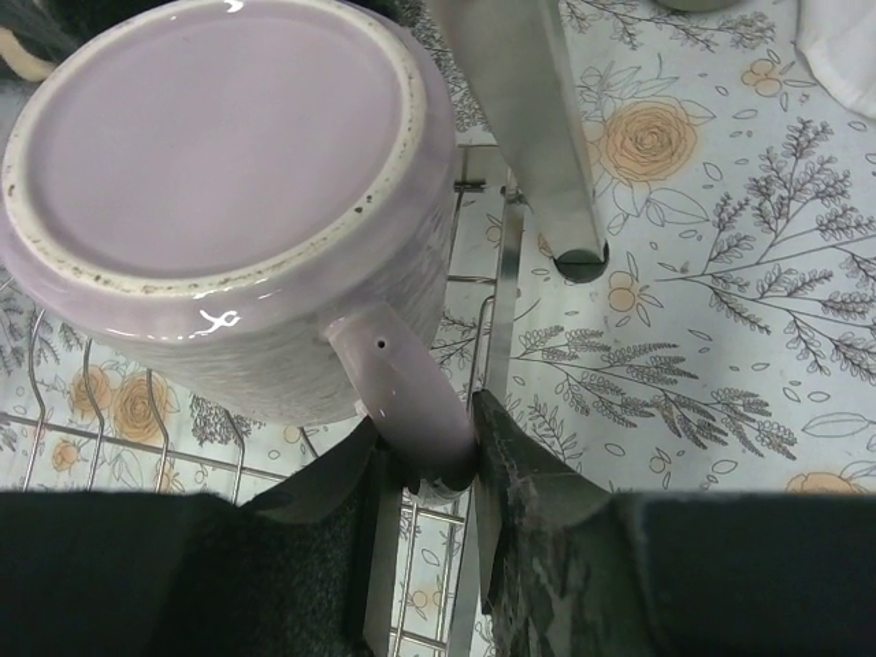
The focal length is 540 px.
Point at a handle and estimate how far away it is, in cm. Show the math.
Pixel: (418, 414)
Edges: (372, 421), (446, 379)
Size in pixels = sqrt((446 - 372)^2 + (421 - 379)^2) = 85 px
Actual size: about 1.7 cm
Distance = focal length * actual size / size in pixels = 540 * 1.7 / 85 = 10.8 cm
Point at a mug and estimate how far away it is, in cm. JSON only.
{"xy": [229, 171], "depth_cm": 11.2}
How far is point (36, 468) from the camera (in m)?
0.305
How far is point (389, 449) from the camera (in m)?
0.110
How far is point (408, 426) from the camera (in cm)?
10.6
